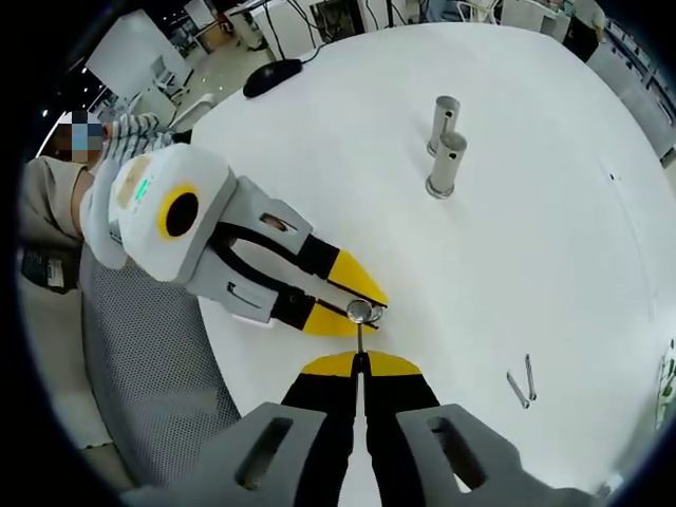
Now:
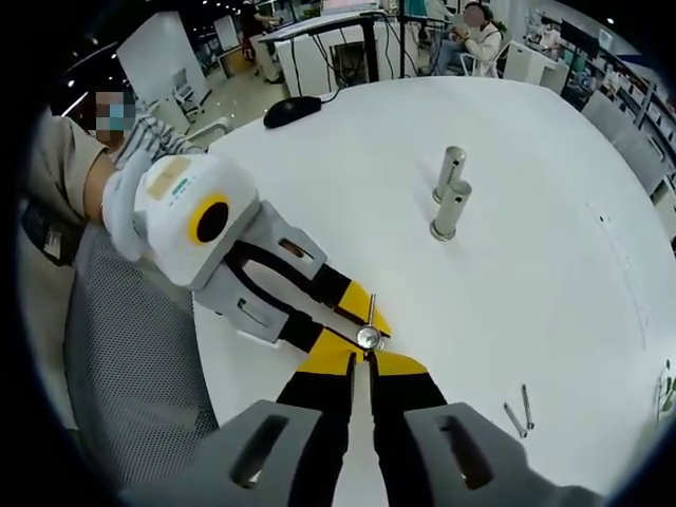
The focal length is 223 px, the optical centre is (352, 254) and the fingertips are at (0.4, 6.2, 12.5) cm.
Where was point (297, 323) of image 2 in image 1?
[286, 301]
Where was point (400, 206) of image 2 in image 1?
[392, 162]
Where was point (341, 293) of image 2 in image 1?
[330, 265]
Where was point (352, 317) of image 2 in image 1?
[344, 288]
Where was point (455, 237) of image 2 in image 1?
[453, 194]
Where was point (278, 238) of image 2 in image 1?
[259, 213]
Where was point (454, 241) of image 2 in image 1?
[452, 198]
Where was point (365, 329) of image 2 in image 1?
[356, 304]
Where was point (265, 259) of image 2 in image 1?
[250, 236]
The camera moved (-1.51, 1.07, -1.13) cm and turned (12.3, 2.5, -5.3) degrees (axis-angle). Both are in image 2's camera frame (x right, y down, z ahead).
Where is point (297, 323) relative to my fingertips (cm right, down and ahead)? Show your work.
Match in image 1: (286, 301)
Lens distortion: small
Without the rotation = (286, 301) rotated by (-12.3, -2.5, 5.3) degrees = (263, 348)
Shift in x = 263 - 297 = -34 px
Pixels from centre = 263 - 352 = -89 px
Depth = (focal length · move right - pixels from centre · move ahead) / shift = (223 · (-1.51) - (-89) · (-1.13)) / (-34) = (-336.73 - 100.57) / (-34) = -437.3 / (-34) = 12.9 cm
Right of the camera ≈ -3.4 cm
Down from the camera ≈ 4.3 cm
From the fingertips = (right, down, depth) - fingertips = (-3.4, 4.3, 12.9) - (0.4, 6.2, 12.5) = (-3.8, -1.9, 0.4) cm
Between the fingers? no
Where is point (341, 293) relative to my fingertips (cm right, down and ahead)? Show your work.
Match in image 1: (330, 265)
Lens distortion: small
Without the rotation = (330, 265) rotated by (-12.3, -2.5, 5.3) degrees = (316, 312)
Shift in x = 316 - 341 = -25 px
Pixels from centre = 316 - 352 = -36 px
Depth = (focal length · move right - pixels from centre · move ahead) / shift = (223 · (-1.51) - (-36) · (-1.13)) / (-25) = (-336.73 - 40.68) / (-25) = -377.41 / (-25) = 15.1 cm
Right of the camera = (x - centre x) · depth / focal length = (341 - 352) · 15.1 / 223 = -0.7 cm
Down from the camera = (y - centre y) · depth / focal length = (293 - 254) · 15.1 / 223 = 2.6 cm
From the fingertips = (right, down, depth) - fingertips = (-0.7, 2.6, 15.1) - (0.4, 6.2, 12.5) = (-1.1, -3.6, 2.6) cm
Between the fingers? no
